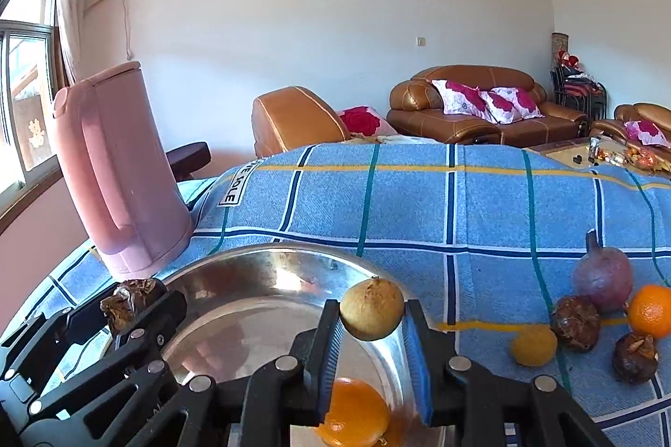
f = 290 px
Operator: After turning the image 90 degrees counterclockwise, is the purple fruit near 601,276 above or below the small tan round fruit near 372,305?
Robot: above
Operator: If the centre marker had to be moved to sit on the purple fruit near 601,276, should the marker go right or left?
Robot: right
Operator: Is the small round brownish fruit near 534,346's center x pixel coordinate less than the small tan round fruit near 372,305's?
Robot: no
